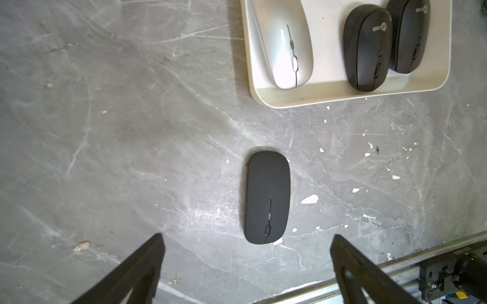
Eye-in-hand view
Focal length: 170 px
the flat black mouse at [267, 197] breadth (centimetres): 5.5
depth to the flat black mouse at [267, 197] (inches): 7.8
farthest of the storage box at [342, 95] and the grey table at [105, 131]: storage box
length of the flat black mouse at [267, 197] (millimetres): 109
